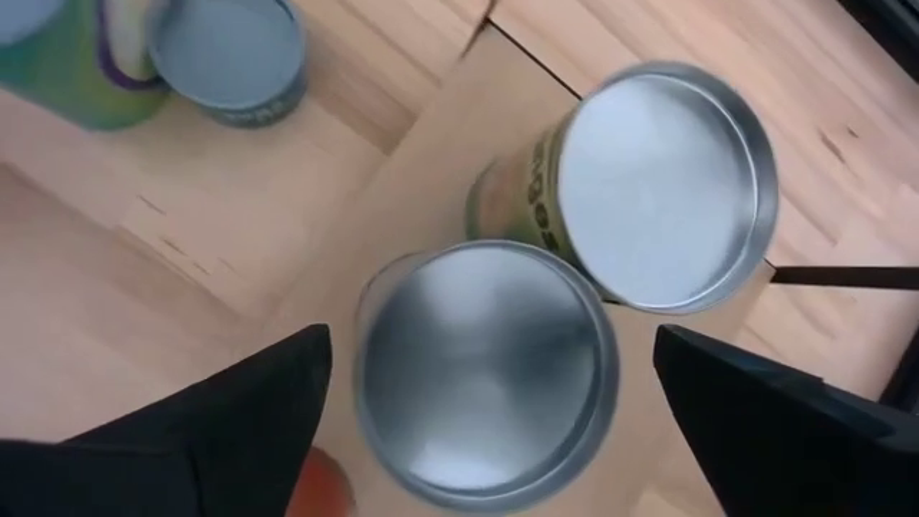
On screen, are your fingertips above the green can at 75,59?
No.
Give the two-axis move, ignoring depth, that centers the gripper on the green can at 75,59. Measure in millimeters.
Move 147 millimetres left and 66 millimetres up.
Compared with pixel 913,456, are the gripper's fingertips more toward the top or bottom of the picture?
The gripper's fingertips are closer to the top edge than pixel 913,456.
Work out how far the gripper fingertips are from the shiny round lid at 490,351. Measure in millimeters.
7 millimetres, roughly.
